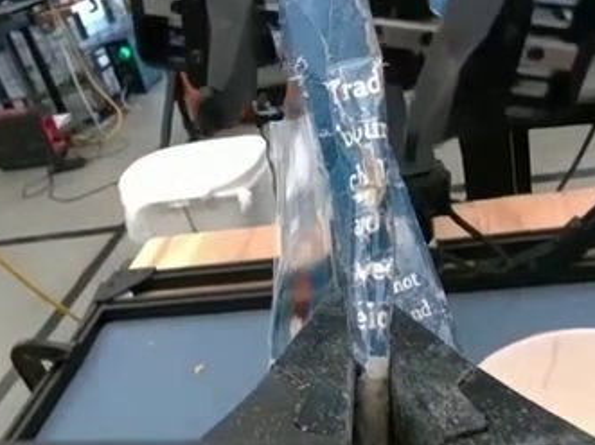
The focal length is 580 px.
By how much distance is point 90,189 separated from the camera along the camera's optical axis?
128.38 inches

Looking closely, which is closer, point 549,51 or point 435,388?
point 435,388

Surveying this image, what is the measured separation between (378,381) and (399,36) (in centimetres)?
19.2

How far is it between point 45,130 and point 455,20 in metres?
3.71

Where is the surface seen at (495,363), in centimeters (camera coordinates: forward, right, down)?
(38.4, 13.2, 9.4)

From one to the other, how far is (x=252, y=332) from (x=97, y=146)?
11.648 feet

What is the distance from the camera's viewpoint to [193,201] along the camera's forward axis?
152.6cm

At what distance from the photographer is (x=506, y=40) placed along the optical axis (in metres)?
0.22

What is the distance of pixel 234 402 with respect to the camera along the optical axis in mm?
532

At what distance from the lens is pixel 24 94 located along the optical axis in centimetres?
377.1

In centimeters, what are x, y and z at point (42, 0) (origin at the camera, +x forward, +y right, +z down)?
(369.3, -161.8, -140.7)

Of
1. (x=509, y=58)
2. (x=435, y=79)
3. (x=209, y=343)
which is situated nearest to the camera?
(x=435, y=79)

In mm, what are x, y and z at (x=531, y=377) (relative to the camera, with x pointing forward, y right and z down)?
(394, 160, 107)

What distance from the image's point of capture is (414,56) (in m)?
0.25

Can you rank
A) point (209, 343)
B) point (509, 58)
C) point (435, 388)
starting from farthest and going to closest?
point (209, 343), point (509, 58), point (435, 388)

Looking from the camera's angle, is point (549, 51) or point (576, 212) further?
point (576, 212)

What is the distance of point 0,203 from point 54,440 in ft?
10.62

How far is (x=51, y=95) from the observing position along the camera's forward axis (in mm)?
3897

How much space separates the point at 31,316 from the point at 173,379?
1.96m

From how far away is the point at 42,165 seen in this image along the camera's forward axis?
3704 mm

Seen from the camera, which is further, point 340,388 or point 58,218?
point 58,218

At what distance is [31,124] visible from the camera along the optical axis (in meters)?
3.52

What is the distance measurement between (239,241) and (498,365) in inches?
17.05
